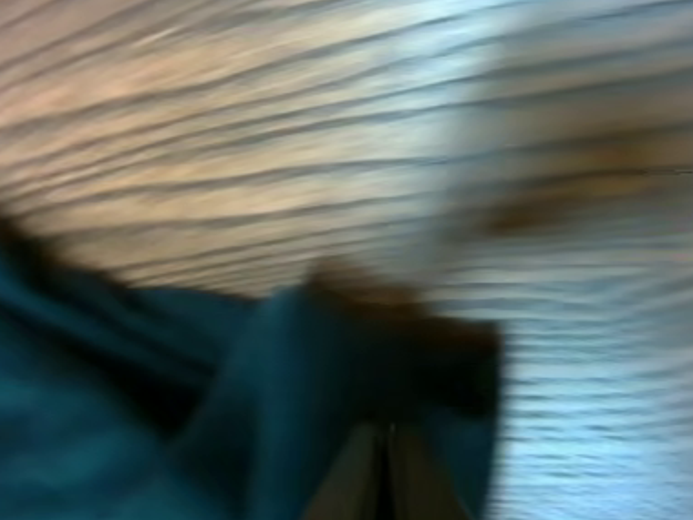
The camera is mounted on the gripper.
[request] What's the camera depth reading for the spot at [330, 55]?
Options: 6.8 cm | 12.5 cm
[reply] 12.5 cm
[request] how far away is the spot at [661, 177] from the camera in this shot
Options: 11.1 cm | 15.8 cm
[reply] 11.1 cm
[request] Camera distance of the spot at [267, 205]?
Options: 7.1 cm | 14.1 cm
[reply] 14.1 cm
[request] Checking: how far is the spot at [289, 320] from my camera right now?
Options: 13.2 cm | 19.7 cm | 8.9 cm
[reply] 13.2 cm
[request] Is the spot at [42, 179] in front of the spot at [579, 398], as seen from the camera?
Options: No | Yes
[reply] No
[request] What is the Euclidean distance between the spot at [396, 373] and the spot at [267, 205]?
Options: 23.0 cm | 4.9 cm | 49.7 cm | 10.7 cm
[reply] 4.9 cm
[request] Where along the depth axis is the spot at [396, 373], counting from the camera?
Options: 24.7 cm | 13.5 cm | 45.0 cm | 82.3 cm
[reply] 13.5 cm
